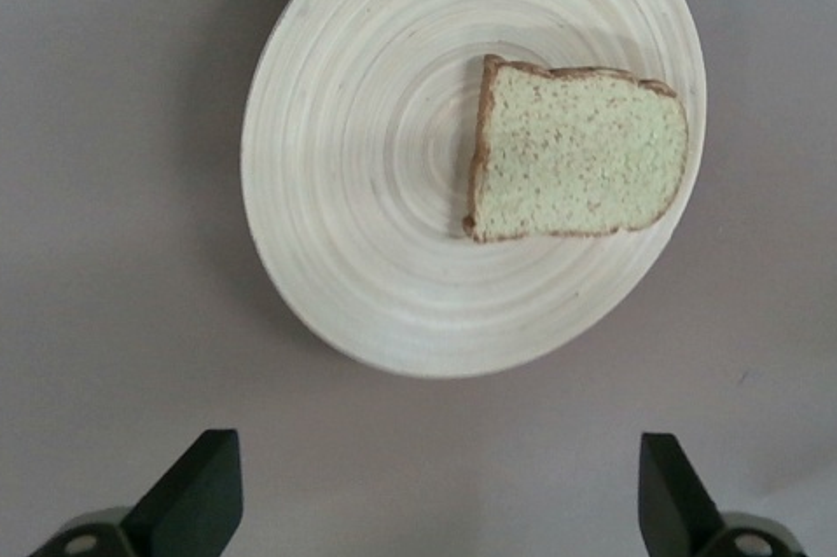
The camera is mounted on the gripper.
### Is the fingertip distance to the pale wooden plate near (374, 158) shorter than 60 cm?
yes

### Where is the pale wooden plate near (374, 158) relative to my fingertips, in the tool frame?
left: 5.5 cm, up: 7.6 cm, forward: 25.0 cm

